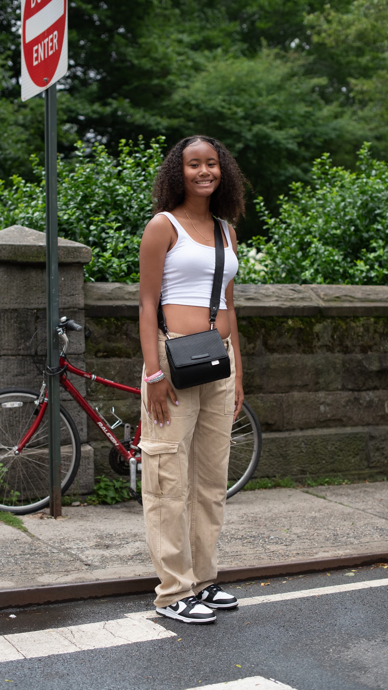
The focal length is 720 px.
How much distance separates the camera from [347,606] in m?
3.27

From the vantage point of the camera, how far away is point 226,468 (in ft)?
10.8

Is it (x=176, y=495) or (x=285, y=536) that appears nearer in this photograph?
(x=176, y=495)

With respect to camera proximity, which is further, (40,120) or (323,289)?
(40,120)

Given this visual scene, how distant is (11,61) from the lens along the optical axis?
78.0 ft

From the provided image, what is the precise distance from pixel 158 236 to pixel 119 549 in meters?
1.76

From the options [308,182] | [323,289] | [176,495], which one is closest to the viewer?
[176,495]

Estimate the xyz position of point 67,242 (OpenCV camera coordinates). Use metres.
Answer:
(-0.83, -0.67, 4.73)

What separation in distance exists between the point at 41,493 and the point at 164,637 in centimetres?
203

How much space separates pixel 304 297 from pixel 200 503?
2.75 meters

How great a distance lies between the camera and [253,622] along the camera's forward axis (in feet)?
10.1

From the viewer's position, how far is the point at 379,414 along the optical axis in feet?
19.0

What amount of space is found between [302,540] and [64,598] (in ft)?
4.81

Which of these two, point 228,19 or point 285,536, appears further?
point 228,19

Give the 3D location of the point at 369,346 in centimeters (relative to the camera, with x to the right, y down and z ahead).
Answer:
(140, 1, 575)

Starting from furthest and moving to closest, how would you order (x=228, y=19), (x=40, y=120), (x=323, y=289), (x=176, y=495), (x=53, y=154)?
(x=228, y=19)
(x=40, y=120)
(x=323, y=289)
(x=53, y=154)
(x=176, y=495)

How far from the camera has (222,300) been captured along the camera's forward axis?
327 centimetres

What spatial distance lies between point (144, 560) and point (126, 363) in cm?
166

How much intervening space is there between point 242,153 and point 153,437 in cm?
2295

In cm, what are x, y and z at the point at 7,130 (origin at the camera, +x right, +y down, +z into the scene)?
(-485, -559, 1877)

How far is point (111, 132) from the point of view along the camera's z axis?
2434cm

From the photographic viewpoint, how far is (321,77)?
2881cm

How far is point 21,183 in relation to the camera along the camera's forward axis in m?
6.32
